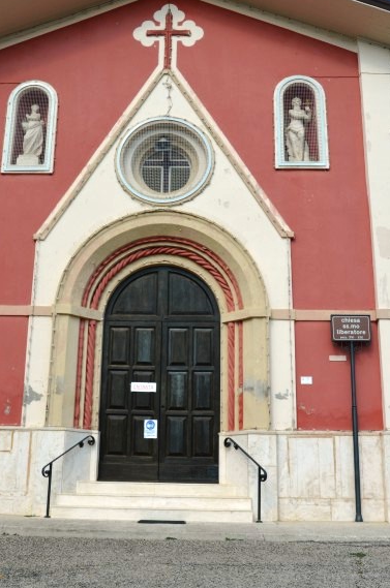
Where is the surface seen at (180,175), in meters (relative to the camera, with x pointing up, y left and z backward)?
(1.98, 0.24, -11.32)

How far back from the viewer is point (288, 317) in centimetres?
1020

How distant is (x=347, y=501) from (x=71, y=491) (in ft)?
12.8

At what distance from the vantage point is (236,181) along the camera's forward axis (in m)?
10.8

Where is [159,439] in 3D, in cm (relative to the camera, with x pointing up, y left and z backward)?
(-225, 54, -1049)

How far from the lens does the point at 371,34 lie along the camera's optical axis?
11181 mm

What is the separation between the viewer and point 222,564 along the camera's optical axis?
6062mm

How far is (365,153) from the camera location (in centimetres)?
1090

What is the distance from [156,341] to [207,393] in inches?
45.2

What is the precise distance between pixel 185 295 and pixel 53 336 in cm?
225

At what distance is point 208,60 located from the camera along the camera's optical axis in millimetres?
11500

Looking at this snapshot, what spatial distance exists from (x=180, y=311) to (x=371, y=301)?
297 centimetres

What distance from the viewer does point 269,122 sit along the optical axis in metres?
11.2

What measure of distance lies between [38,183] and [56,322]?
238cm

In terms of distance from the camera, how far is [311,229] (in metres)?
10.6

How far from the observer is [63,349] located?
10084mm

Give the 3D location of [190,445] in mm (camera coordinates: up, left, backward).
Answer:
(-2323, 64, -10418)

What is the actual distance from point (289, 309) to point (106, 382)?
10.1 feet
